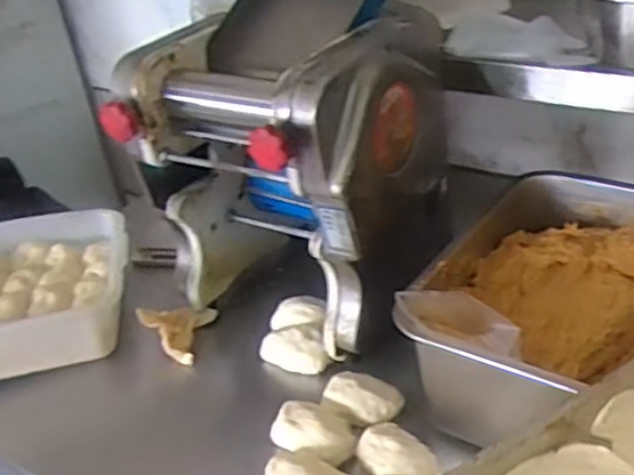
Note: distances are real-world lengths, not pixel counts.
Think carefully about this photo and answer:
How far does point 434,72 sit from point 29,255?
25.11 inches

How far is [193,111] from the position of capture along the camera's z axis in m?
0.902

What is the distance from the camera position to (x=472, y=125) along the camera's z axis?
4.138ft

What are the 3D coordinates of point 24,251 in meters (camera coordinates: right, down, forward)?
(-0.419, 0.020, 1.096)

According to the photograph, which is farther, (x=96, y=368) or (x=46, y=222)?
(x=46, y=222)

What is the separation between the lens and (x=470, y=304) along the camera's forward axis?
652 mm

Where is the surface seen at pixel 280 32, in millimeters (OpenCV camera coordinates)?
(-48, -275, 991)

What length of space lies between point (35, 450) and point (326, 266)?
1.577 ft

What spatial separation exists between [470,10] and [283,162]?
37.0cm

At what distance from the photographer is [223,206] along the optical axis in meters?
0.986

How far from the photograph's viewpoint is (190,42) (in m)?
0.876

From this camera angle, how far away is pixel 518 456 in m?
0.493

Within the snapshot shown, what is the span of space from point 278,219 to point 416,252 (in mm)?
226

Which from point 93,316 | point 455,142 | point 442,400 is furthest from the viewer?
point 455,142

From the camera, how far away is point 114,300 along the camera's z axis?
0.961 meters

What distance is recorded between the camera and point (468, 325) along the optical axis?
658 millimetres

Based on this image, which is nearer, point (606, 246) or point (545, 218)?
point (606, 246)

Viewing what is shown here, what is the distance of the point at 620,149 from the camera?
1114 mm

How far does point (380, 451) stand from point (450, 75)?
0.450 metres

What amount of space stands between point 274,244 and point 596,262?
1.516 feet

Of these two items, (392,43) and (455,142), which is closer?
(392,43)

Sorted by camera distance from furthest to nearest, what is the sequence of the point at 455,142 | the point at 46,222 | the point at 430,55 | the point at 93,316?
1. the point at 455,142
2. the point at 46,222
3. the point at 93,316
4. the point at 430,55

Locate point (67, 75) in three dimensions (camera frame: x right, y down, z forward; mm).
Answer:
(-617, -403, 1873)
